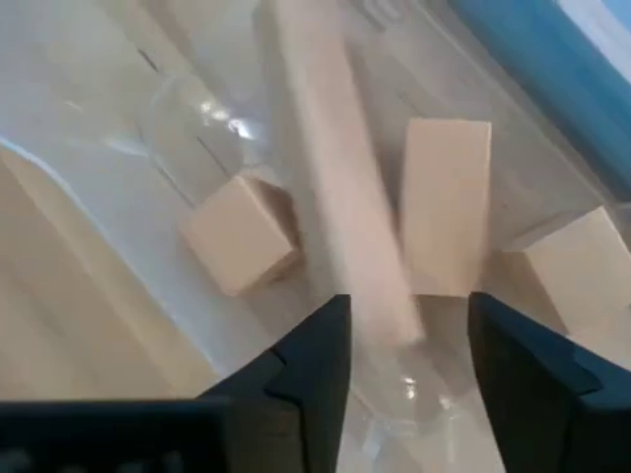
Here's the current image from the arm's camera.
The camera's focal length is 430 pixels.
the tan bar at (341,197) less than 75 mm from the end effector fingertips yes
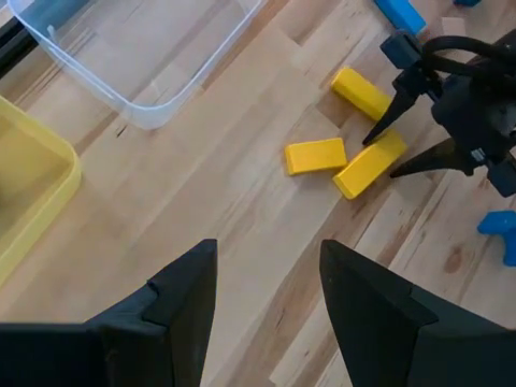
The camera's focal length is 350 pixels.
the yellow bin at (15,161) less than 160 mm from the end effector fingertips no
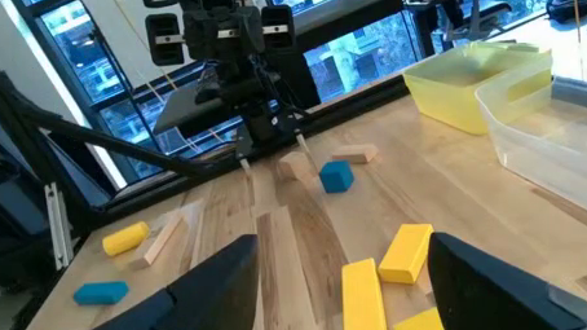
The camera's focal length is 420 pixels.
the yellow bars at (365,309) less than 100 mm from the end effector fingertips no
